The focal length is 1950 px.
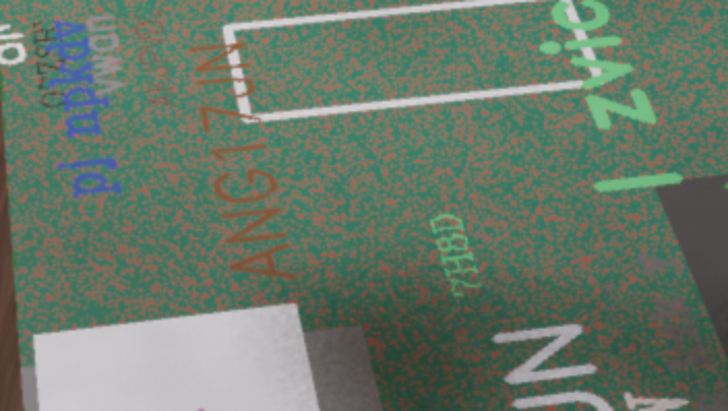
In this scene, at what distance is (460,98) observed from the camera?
63.8 centimetres

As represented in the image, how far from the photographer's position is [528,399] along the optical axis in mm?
543

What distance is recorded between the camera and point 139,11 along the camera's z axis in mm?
670

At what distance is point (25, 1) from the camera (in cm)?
67.3
